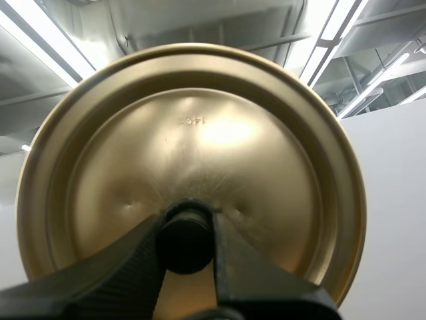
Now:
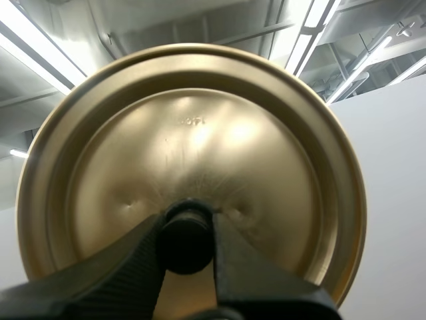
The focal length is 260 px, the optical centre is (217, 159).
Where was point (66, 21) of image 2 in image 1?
[86, 22]
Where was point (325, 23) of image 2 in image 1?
[341, 37]
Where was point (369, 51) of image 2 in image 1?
[384, 67]
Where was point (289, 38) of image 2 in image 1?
[304, 49]
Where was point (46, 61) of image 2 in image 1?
[63, 60]
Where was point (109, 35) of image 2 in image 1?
[126, 38]
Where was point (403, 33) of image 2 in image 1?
[421, 50]
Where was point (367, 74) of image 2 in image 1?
[381, 90]
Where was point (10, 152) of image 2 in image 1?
[22, 147]
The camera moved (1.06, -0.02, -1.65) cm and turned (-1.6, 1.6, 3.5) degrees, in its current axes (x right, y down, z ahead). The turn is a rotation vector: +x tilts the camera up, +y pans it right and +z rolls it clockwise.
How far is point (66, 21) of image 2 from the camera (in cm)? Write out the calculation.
Same point in image 1: (86, 22)
Lens distortion: small
Without the rotation = (86, 22) rotated by (1.6, -1.6, -3.5) degrees = (66, 19)
Parallax in y = 19 - 21 = -2 px, too small to triangulate
Depth by eye ≈ 169.8 cm
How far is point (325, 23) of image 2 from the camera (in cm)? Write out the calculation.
Same point in image 1: (341, 37)
Lens distortion: small
Without the rotation = (341, 37) rotated by (1.6, -1.6, -3.5) degrees = (326, 22)
Parallax in x = 326 - 325 = 1 px, too small to triangulate
Depth by eye ≈ 208.9 cm
